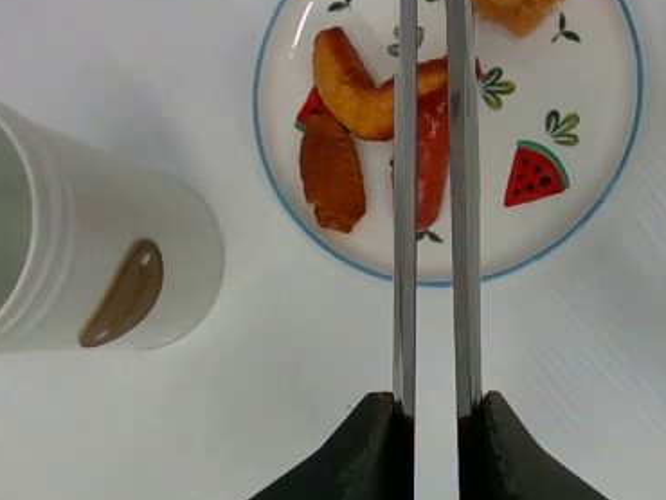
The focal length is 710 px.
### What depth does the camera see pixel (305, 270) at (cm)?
Around 40.6 centimetres

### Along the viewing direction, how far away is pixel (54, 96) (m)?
Around 0.466 metres

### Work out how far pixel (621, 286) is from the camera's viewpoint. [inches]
Around 13.9 inches

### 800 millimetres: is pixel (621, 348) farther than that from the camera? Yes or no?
No

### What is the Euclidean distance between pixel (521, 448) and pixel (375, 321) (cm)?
Around 28.5 centimetres

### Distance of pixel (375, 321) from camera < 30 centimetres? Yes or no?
No

